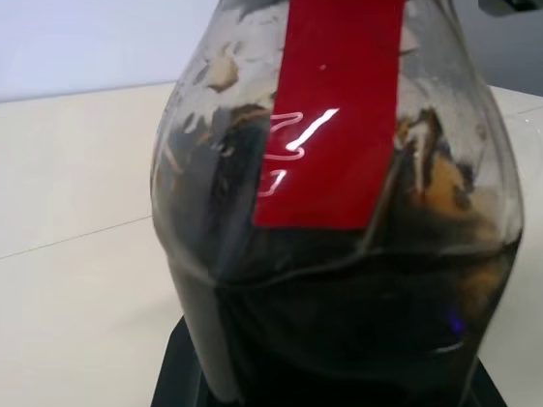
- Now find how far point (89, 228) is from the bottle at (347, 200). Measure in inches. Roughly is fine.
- Somewhere around 8 inches.
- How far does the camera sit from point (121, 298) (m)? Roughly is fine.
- It's about 0.21 metres away.
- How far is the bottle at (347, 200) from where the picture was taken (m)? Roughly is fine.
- 0.11 metres.
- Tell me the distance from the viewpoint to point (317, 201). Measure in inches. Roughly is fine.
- Close to 4 inches.
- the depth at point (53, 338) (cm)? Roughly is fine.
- I'd say 18 centimetres.
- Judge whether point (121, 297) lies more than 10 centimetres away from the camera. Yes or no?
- yes
